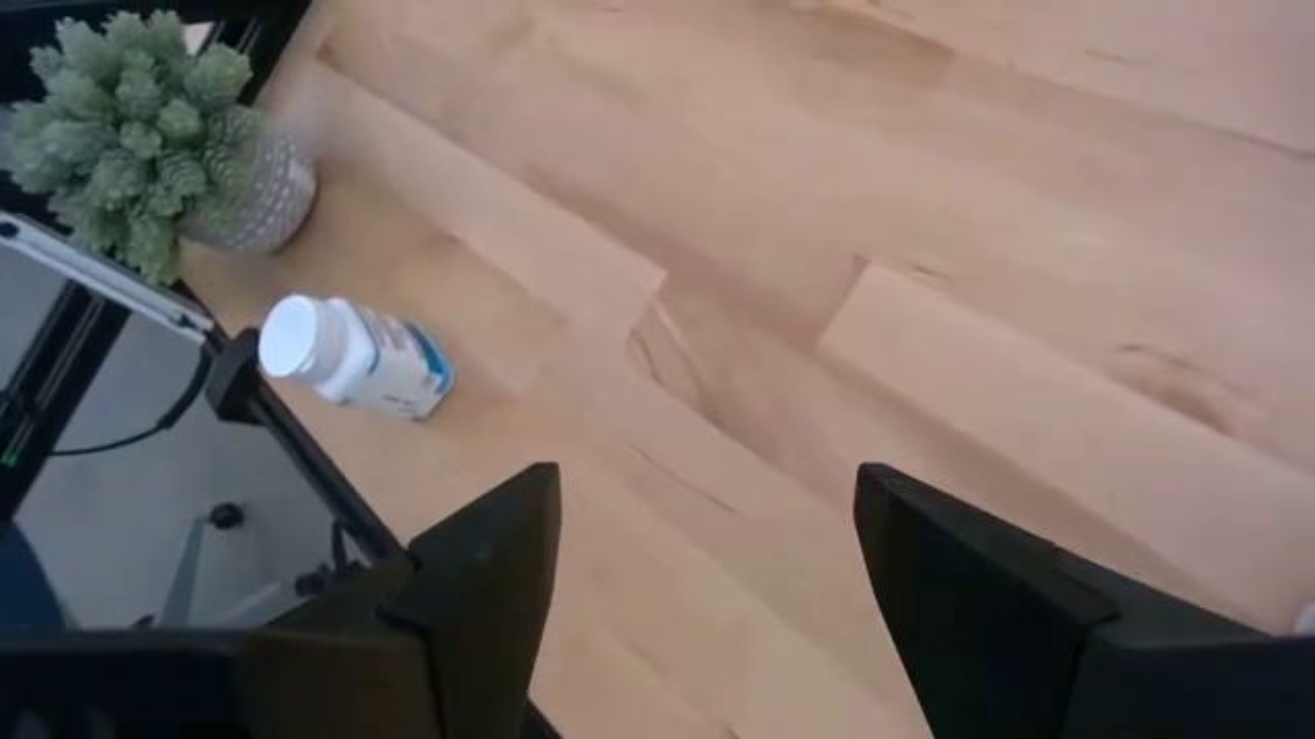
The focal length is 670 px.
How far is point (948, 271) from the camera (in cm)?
25.7
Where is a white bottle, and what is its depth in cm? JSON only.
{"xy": [362, 356], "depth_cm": 31.0}
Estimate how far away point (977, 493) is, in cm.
23.6
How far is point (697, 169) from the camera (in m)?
0.320
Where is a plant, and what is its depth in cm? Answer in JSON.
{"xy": [130, 144], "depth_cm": 34.9}
